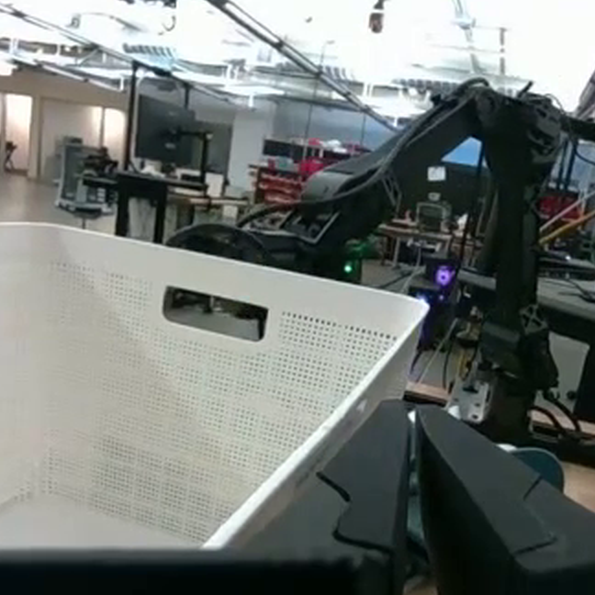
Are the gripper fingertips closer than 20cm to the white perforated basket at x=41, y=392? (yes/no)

no

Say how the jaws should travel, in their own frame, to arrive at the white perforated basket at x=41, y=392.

left 24.7cm, down 14.3cm, forward 29.9cm

